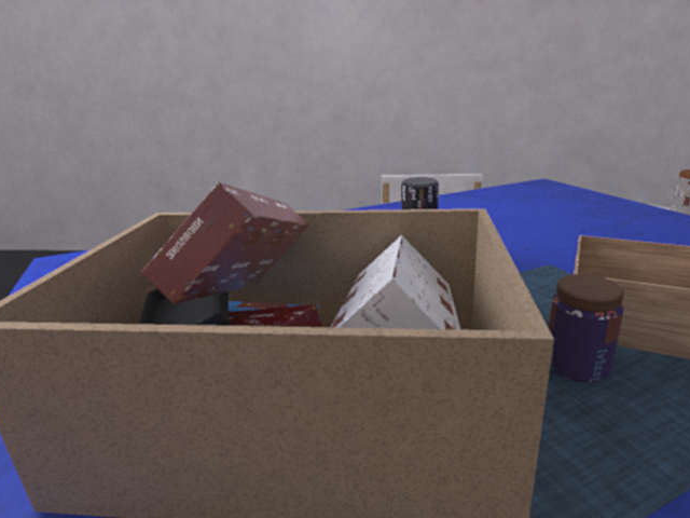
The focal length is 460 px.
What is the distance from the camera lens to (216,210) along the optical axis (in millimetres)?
334

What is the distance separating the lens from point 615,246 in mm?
621

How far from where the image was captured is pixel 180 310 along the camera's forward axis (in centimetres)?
45.2

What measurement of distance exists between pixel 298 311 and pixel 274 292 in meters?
0.185

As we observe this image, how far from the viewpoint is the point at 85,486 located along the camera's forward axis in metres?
0.353

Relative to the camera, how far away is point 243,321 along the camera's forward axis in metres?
0.398

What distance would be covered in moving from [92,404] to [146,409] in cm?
3.9

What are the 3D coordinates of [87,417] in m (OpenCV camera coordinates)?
(-0.180, 0.111, 0.324)

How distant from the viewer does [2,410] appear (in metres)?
0.333

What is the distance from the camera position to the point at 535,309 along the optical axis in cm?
28.4

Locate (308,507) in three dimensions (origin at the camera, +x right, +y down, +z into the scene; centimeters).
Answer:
(-2.6, 18.0, 33.0)

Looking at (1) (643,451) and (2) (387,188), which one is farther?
(2) (387,188)

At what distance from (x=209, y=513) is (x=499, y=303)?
277mm

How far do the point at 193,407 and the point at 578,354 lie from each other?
0.371 metres

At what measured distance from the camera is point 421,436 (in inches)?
11.49

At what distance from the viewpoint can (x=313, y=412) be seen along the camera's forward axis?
29.6cm

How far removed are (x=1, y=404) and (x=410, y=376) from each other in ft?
0.951

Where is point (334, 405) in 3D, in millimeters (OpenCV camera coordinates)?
(-6, 93, 291)

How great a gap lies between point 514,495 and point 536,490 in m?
0.073
